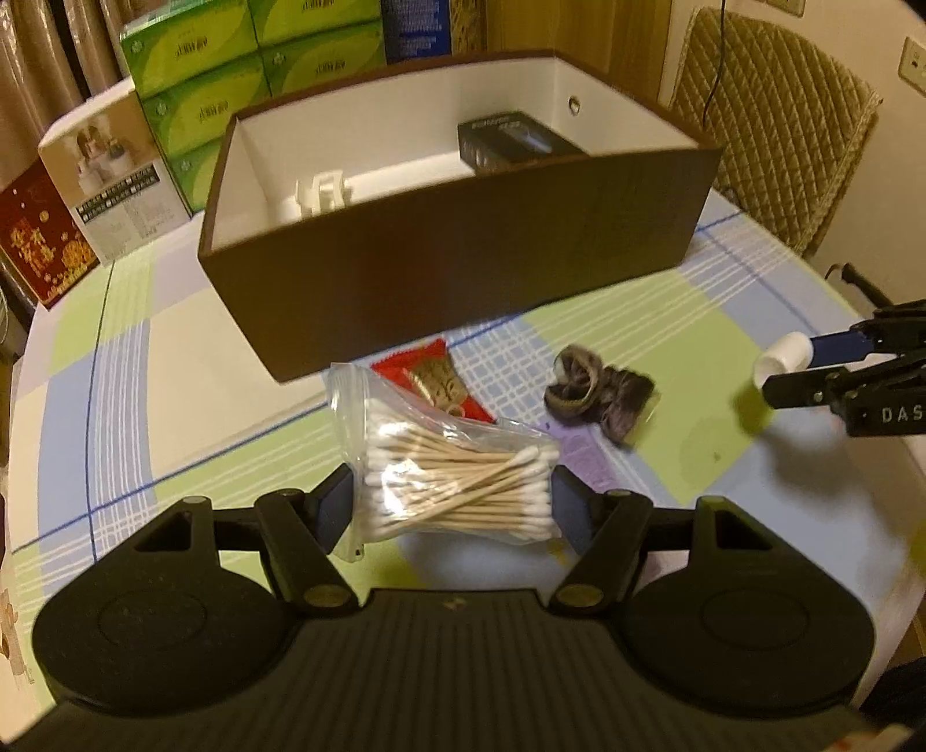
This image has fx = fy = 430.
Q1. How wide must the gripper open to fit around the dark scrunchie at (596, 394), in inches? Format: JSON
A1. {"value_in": 1.6}

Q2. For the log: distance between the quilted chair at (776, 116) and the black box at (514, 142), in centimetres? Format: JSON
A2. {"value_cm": 63.8}

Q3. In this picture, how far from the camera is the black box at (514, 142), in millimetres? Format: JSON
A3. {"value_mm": 374}

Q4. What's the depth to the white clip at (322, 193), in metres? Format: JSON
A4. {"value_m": 0.397}

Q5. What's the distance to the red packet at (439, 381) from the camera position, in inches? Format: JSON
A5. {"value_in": 10.2}

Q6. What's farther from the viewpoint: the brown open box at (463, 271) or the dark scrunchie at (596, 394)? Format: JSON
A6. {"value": "brown open box"}

